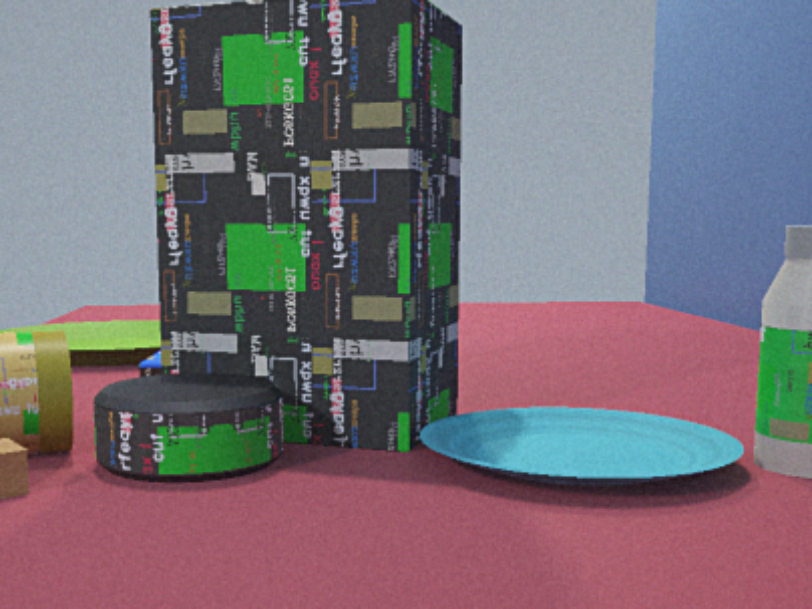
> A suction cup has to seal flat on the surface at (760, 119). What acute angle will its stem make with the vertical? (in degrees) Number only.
90
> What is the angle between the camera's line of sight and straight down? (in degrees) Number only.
85
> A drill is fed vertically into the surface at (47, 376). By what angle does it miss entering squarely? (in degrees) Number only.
67
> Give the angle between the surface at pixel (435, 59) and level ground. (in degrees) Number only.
90
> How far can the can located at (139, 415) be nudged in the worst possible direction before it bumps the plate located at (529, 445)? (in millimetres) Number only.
63
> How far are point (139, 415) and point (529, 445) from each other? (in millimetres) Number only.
185
